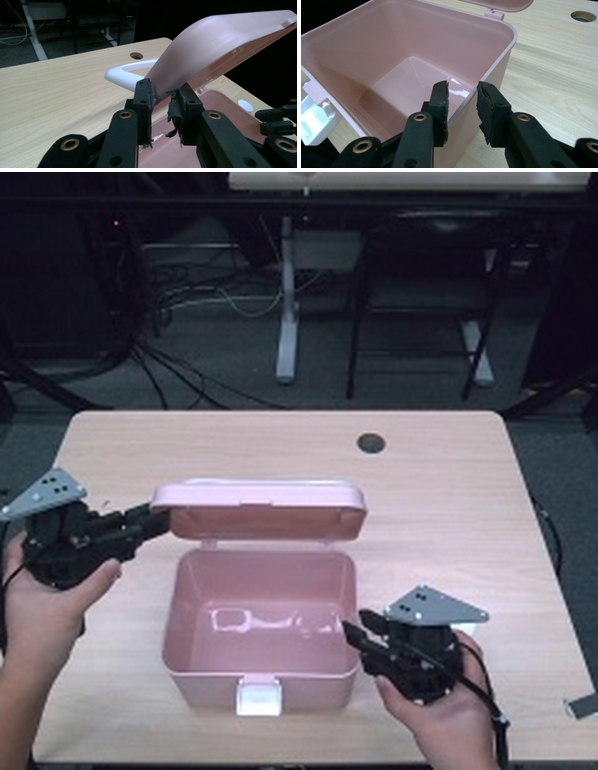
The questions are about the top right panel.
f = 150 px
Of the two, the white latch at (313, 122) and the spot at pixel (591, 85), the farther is the spot at pixel (591, 85).
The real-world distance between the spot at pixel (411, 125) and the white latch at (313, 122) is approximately 11.2cm.
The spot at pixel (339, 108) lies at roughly 8.9cm from the camera.
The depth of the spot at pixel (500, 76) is 16.3cm.
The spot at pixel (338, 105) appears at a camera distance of 9.3cm.
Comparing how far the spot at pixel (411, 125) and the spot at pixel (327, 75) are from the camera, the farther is the spot at pixel (327, 75).
